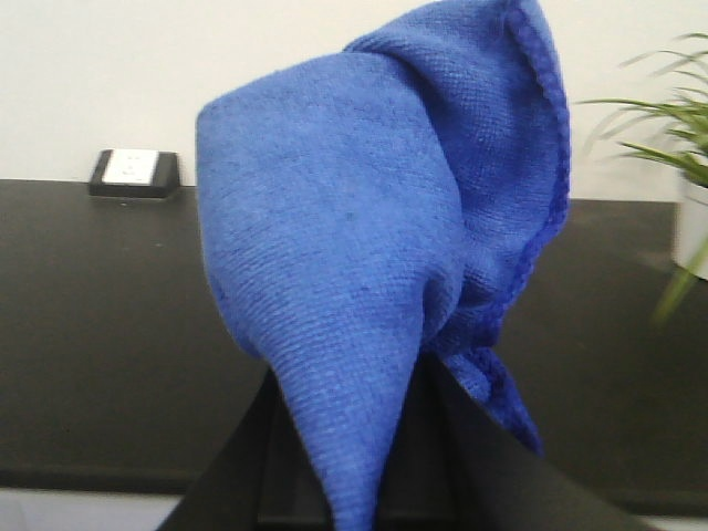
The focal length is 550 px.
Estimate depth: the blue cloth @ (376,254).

9.9 cm

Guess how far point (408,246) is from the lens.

10.3 cm

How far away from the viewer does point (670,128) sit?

106.1 cm

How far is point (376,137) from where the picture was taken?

11.3 cm

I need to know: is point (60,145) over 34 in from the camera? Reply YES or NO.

YES

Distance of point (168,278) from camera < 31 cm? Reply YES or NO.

NO

